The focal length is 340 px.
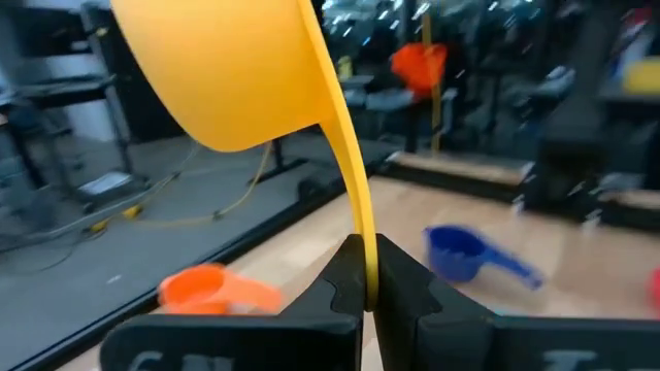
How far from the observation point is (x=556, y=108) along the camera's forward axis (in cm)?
51.0

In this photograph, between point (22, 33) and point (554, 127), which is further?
point (22, 33)

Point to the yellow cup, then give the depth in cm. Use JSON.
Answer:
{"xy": [237, 73], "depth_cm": 9.5}

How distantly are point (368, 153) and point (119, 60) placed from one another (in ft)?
7.701

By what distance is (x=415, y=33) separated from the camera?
3.213 m

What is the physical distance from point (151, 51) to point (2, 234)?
3220 millimetres

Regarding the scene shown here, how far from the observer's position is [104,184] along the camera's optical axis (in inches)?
115.13

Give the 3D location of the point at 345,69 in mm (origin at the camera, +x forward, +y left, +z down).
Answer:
(2432, -95, -872)

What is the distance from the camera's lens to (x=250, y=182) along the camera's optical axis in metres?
3.221

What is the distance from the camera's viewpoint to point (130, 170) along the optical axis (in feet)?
10.426

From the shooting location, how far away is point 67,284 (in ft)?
6.146

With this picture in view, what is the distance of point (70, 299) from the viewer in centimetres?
176.0

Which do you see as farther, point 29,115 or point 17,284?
point 29,115

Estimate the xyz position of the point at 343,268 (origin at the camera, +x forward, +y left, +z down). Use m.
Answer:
(0.079, -0.003, 0.019)

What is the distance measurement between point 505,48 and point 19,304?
391.4cm

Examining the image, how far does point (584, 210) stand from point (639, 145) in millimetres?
420

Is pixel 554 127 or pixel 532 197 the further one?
pixel 532 197

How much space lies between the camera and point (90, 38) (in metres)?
2.380
